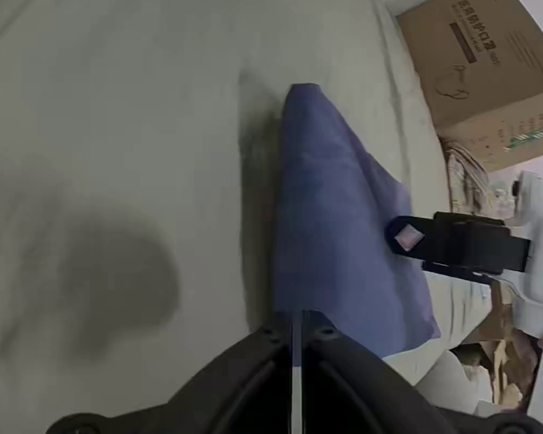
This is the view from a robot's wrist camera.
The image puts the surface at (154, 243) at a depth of 136 millimeters.
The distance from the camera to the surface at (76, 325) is 101 millimeters.
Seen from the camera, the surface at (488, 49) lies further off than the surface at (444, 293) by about 263 millimeters.
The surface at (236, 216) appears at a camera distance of 177 millimeters.
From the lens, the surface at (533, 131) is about 790 millimeters away.
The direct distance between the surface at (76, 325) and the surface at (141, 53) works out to 143 millimeters.
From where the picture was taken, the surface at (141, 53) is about 149 millimeters away.
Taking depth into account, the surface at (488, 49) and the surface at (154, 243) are 1120 millimeters apart.
